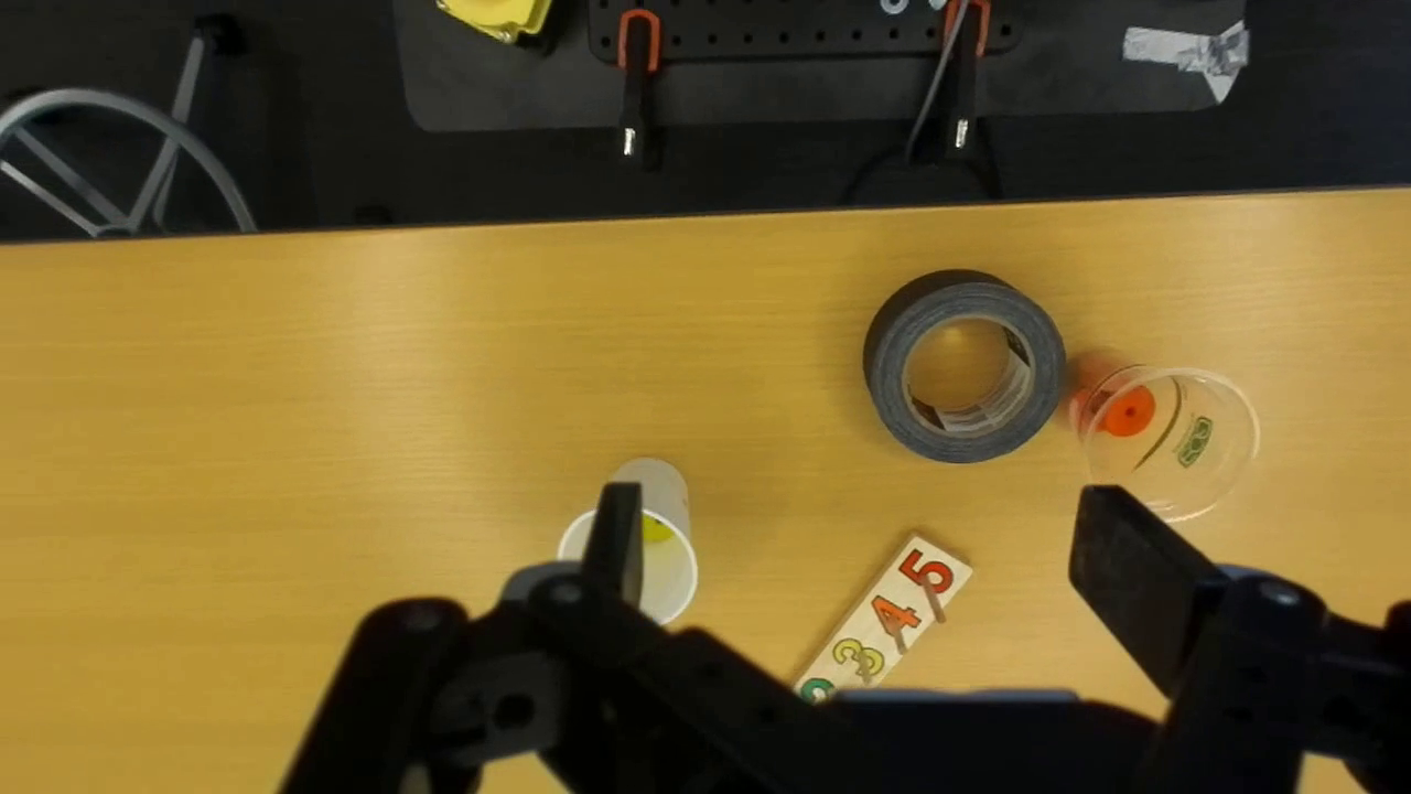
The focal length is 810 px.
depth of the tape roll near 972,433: 527 mm
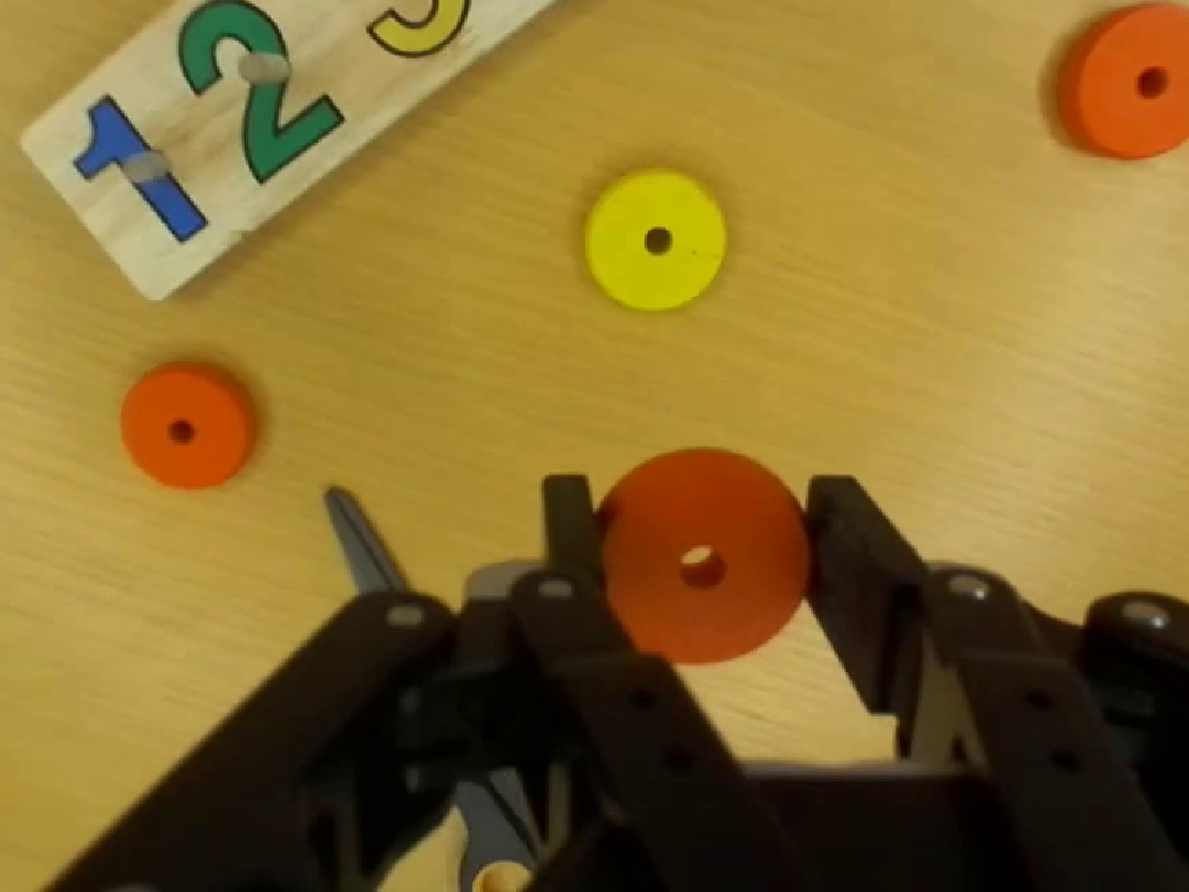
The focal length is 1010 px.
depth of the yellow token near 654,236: 265 mm
